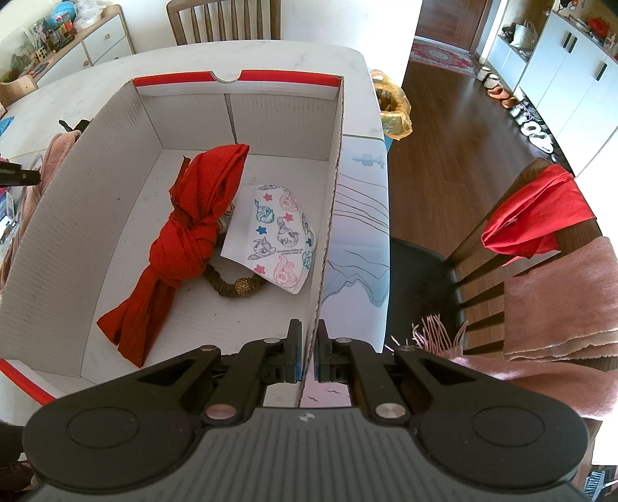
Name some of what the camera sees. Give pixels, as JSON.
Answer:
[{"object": "cardboard box", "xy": [331, 185]}]

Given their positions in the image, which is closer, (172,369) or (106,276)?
(172,369)

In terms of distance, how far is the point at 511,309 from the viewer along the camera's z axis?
1.228ft

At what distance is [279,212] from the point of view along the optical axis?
25.6 cm

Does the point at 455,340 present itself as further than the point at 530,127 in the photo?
No

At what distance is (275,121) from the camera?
0.841 ft

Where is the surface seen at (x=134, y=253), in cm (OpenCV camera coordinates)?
(-16.9, -0.5, 24.8)

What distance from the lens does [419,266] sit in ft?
2.03

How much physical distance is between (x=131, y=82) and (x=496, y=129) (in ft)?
6.82

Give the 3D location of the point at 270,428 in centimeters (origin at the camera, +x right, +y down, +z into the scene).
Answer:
(-0.7, 3.4, 5.1)

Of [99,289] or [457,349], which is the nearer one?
[99,289]

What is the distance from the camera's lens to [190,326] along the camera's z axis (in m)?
0.22

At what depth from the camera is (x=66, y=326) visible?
18.3 cm

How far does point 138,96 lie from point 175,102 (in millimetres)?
45

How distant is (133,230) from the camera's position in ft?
0.85

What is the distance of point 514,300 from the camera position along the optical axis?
37.1cm

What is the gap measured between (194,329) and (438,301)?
0.53 meters

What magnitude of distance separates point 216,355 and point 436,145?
1.63 metres
